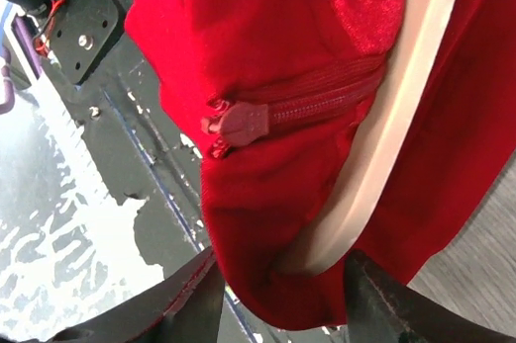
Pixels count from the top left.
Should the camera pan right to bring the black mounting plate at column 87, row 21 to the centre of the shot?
no
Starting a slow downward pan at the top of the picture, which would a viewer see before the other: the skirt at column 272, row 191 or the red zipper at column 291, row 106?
the red zipper
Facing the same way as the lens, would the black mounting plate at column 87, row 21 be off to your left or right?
left
